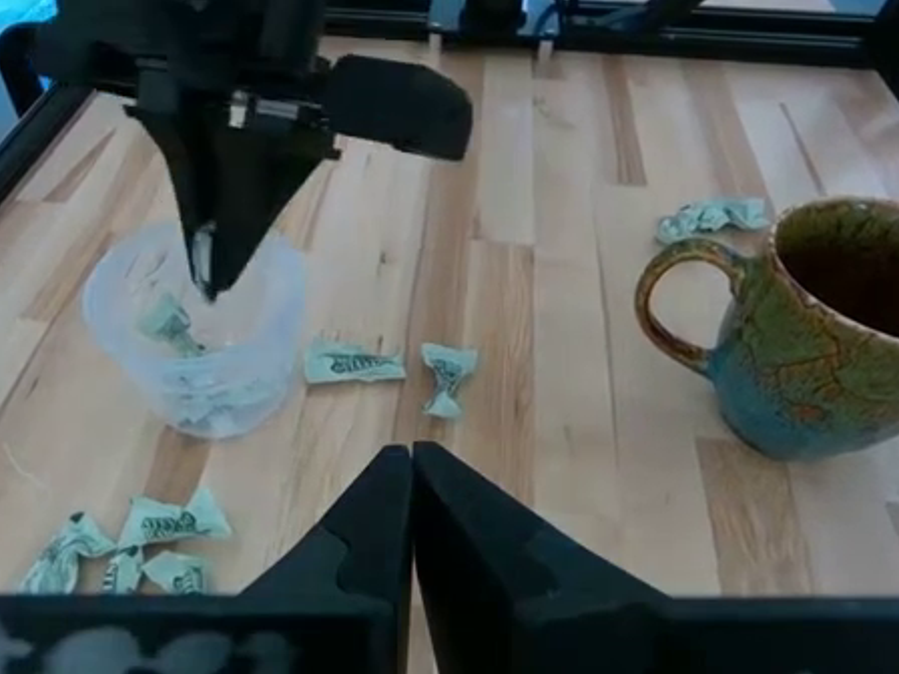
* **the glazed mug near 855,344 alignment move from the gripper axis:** 19.1 cm to the right; 2.7 cm down
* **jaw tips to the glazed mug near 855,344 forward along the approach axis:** 15.1 cm
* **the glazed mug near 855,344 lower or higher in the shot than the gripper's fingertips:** higher
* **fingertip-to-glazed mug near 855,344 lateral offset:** 19.1 cm to the right
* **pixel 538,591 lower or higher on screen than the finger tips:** lower
